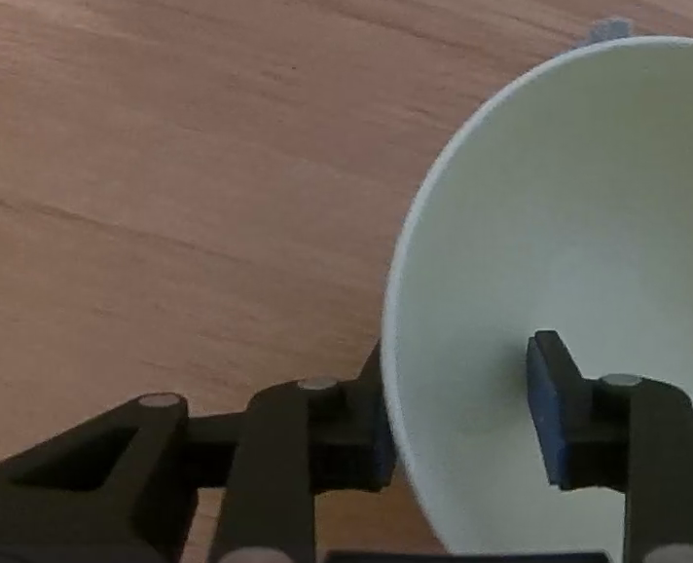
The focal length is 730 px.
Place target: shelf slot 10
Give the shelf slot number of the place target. Slot 10
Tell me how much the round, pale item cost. I can't tell its price from the photo.
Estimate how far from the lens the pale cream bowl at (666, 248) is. 0.140 m.
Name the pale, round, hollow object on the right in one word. Bowl
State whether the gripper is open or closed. It's open.
